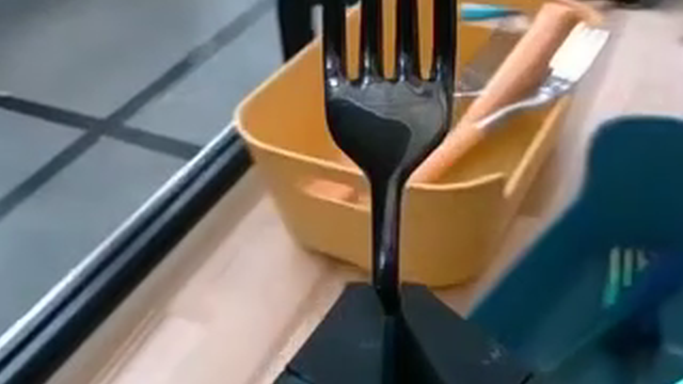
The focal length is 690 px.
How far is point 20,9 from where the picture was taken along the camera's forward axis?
116.32 inches

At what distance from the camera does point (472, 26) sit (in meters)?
0.458

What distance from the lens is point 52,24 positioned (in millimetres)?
2797

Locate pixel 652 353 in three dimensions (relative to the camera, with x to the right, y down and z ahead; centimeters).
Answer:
(13.9, 7.2, 31.0)

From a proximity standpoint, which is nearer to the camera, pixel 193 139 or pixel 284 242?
pixel 284 242

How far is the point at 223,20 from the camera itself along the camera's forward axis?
8.680 feet

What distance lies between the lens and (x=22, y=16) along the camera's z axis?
9.487 feet

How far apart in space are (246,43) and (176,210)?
214.4 cm

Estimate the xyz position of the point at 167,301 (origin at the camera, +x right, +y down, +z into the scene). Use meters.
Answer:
(-0.093, 0.058, 0.366)

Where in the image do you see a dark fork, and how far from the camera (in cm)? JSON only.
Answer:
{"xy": [387, 124], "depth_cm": 10.5}

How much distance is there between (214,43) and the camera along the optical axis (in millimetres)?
2507

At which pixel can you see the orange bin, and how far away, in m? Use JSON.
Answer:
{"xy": [474, 229], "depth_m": 0.319}

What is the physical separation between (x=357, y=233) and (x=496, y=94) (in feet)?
0.427

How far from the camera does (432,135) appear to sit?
0.107m

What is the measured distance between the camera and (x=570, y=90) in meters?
0.396

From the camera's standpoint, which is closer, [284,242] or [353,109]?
[353,109]

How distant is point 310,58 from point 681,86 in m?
0.267

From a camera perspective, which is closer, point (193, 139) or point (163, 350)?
point (163, 350)

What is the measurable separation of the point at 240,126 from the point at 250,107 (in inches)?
0.84
